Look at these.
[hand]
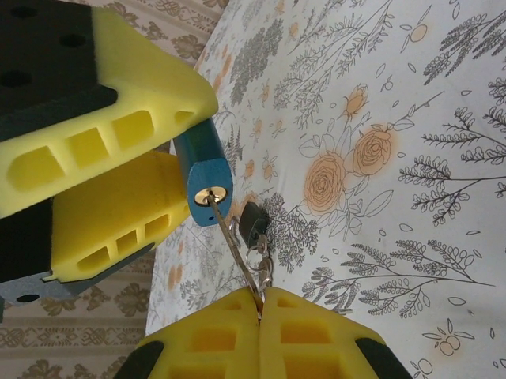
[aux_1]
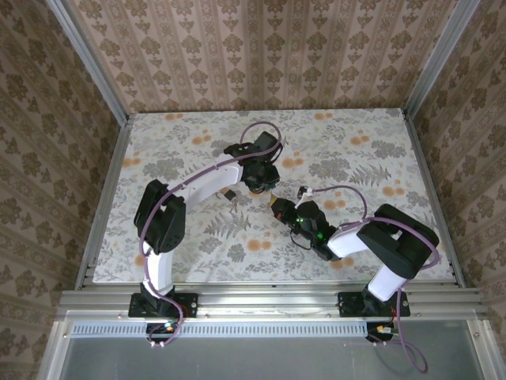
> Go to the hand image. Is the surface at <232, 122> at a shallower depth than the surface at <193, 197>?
no
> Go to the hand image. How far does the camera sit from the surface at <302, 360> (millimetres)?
58
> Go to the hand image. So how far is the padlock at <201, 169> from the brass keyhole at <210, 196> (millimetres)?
13
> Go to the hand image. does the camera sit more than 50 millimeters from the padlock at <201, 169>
yes
